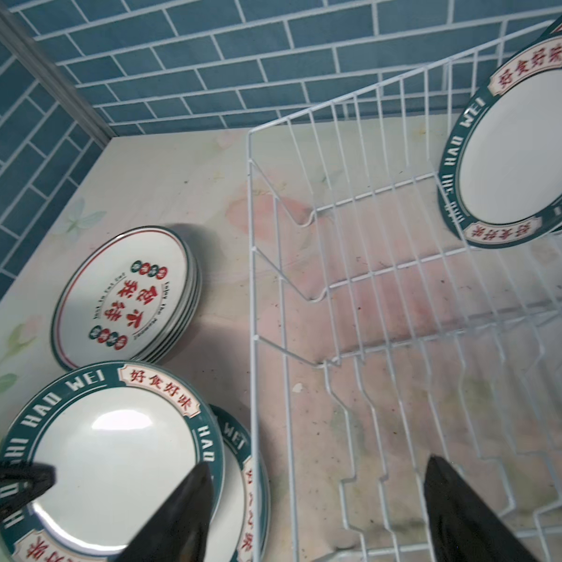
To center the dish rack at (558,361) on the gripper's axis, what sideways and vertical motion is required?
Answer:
right by 223 millimeters; down by 92 millimeters
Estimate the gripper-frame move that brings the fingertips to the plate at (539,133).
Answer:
right by 217 millimeters; up by 80 millimeters; forward by 269 millimeters
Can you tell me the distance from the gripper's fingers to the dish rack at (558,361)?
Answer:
293 millimeters
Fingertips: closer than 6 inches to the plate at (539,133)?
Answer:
no
